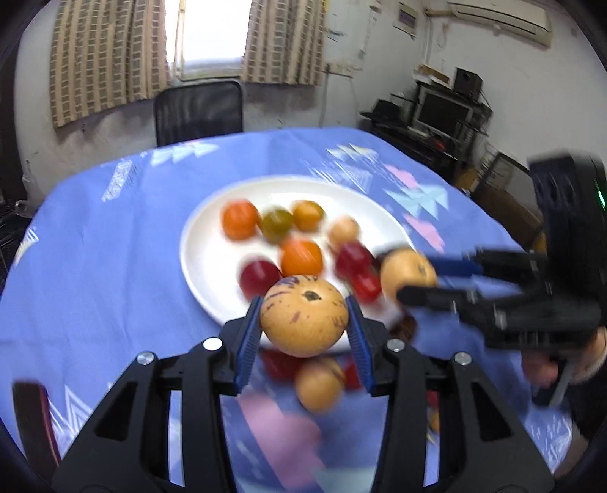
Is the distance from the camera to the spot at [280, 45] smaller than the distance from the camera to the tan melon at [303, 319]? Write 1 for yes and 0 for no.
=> 0
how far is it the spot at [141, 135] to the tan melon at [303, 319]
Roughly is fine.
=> My estimate is 1.34 m.
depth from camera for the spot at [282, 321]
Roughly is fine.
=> Maybe 0.09 m.
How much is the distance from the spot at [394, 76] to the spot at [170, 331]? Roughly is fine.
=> Roughly 1.95 m in a straight line.
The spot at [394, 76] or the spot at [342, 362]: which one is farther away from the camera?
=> The spot at [394, 76] sits farther back.
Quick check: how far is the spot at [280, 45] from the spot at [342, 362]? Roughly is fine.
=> Around 1.29 m.
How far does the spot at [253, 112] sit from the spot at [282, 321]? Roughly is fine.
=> About 1.39 m apart.
